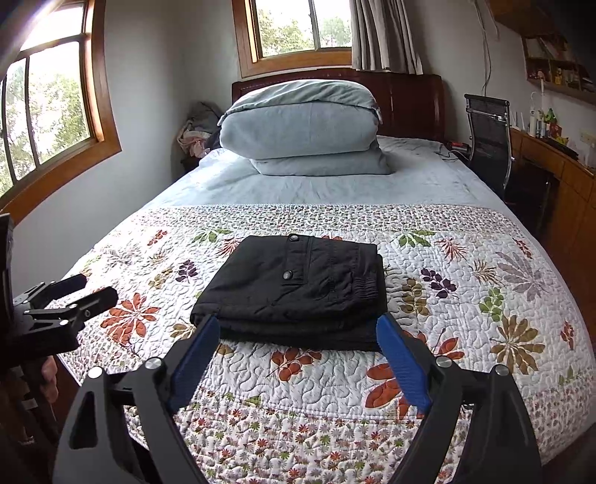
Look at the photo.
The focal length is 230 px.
Operator: From where this photo was taken, how far away is the spot at (247,145), in cm? Tell me briefly.
Robot: 93.0 cm, roughly.
Operator: Estimate depth: the spot at (417,203). Use cm. Answer in a sentence.
Robot: I'd say 68.8 cm.
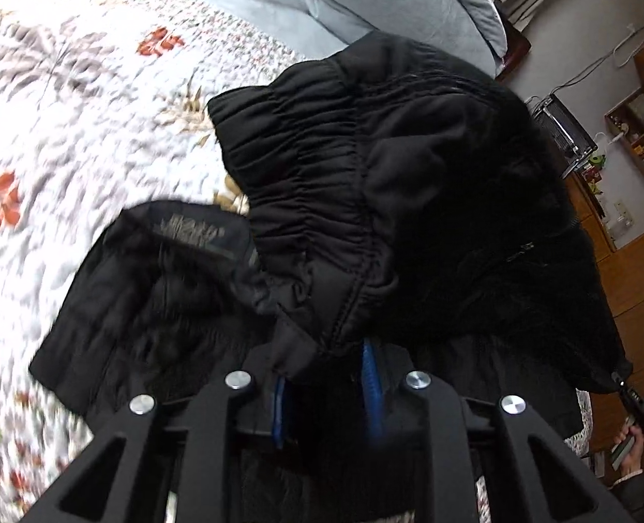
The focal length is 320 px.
Operator: From where this photo was taken, how far away is the spot at (237,11), in cm? Tell me briefly.
Robot: 43.7 cm, roughly.
Operator: Estimate depth: the spot at (385,19). Use cm. Answer in a sentence.
Robot: I'd say 68.2 cm.
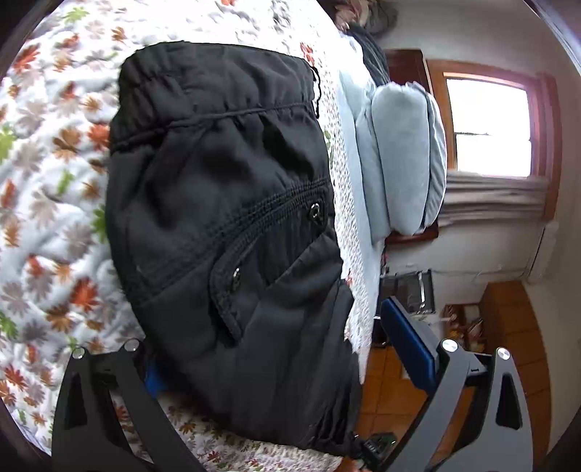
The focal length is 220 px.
Operator: From where this photo was taken, how far away is the spot at (366,391), in cm? Tell me briefly.
Robot: 161.9 cm, roughly.
Operator: Estimate depth: the spot at (474,330). Use cm. Answer in a sentence.
Robot: I'd say 198.3 cm.
